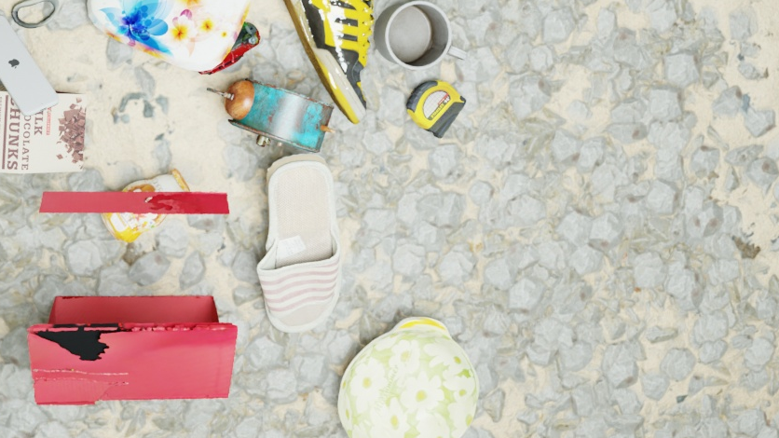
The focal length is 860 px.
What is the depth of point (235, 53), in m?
1.038
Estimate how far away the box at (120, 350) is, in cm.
92.3
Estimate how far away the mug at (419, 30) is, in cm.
107.5
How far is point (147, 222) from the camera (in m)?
1.023
